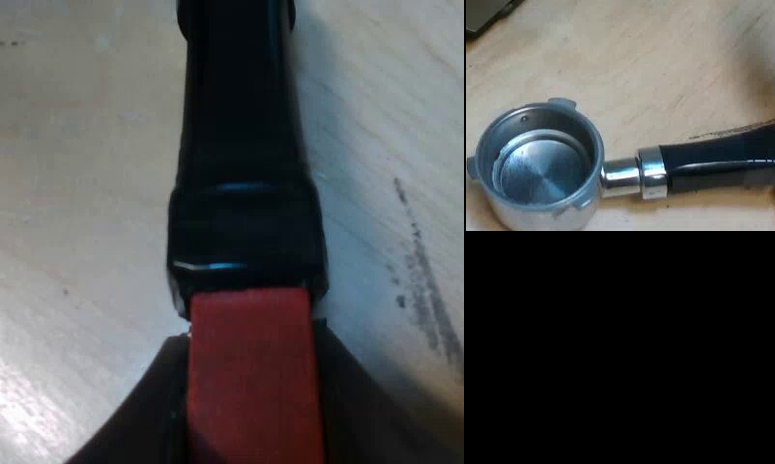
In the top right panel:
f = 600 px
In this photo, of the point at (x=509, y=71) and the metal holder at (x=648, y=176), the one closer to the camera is the metal holder at (x=648, y=176).
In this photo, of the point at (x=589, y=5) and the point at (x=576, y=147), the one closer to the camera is the point at (x=576, y=147).
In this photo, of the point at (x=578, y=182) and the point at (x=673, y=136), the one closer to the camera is the point at (x=578, y=182).
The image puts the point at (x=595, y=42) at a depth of 15.1 inches.
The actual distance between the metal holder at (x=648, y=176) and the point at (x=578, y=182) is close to 1.3 inches.
